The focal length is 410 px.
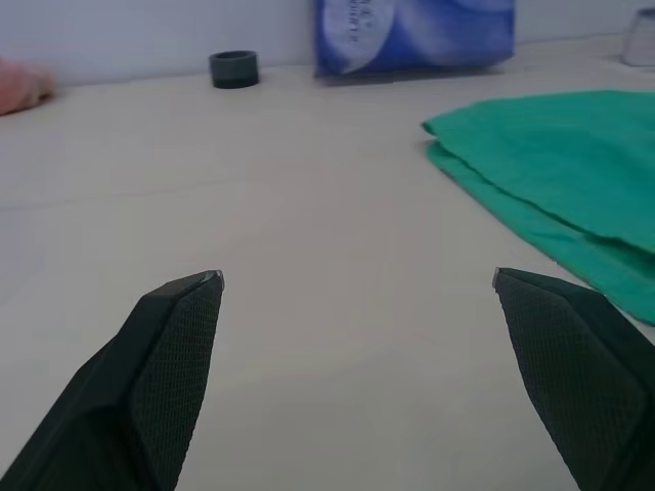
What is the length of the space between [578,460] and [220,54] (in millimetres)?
574

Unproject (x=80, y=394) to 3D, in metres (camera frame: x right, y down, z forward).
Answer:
(-0.036, 0.021, 0.058)

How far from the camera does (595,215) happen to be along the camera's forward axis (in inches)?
9.01

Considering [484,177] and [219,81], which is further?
[219,81]

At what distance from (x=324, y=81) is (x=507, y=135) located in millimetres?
279

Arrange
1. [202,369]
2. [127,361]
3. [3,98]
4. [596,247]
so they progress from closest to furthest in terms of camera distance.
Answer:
[127,361] < [202,369] < [596,247] < [3,98]

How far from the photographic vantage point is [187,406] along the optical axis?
0.079m

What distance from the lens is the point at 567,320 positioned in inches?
2.86

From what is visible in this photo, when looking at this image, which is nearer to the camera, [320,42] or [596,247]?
[596,247]

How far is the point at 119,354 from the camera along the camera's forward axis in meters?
0.063

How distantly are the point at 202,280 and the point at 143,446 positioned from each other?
0.124ft

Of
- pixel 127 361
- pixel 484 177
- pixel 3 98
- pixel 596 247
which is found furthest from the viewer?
pixel 3 98

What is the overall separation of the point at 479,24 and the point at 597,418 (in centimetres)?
51.8

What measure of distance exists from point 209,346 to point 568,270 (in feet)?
0.603

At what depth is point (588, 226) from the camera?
0.220 metres

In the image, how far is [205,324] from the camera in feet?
0.299

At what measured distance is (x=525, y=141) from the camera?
0.308 metres

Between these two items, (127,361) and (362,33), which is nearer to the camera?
(127,361)

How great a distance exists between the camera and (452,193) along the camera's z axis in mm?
269

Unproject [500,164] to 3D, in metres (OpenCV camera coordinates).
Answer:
(0.122, -0.061, 0.287)

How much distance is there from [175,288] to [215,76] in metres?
0.507

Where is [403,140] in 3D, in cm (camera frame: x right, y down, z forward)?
(6.3, -9.2, 34.1)

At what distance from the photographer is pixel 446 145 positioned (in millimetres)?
306
